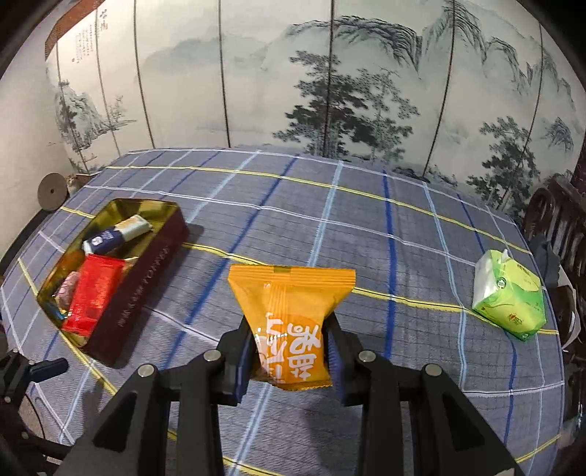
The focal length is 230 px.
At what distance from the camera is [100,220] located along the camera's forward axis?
287mm

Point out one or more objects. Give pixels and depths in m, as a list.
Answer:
- grey plaid tablecloth (366, 234): 0.314 m
- orange crimped-edge snack pouch (289, 311): 0.094 m
- folding screen (330, 84): 0.680 m
- rectangular tin (147, 278): 0.233 m

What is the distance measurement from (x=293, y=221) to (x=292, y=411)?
0.826 feet

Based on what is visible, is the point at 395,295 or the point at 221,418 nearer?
the point at 221,418

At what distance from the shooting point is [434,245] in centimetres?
30.5

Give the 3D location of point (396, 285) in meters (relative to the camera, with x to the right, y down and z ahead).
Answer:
(0.133, 0.039, 0.254)

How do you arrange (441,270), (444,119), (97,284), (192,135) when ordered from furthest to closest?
(192,135) > (444,119) > (441,270) > (97,284)

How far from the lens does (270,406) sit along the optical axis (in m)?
0.166

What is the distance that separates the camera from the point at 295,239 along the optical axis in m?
0.306

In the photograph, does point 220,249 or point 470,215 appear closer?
point 220,249

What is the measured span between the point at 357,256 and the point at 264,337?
8.85 inches

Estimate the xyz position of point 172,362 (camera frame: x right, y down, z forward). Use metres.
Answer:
(-0.117, 0.109, 0.186)

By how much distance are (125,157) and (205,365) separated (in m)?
0.835

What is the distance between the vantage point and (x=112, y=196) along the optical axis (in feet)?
1.338

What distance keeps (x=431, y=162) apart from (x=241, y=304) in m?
1.088

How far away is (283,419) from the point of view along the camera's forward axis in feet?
0.518

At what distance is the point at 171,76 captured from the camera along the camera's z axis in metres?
0.739

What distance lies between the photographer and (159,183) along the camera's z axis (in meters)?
0.429
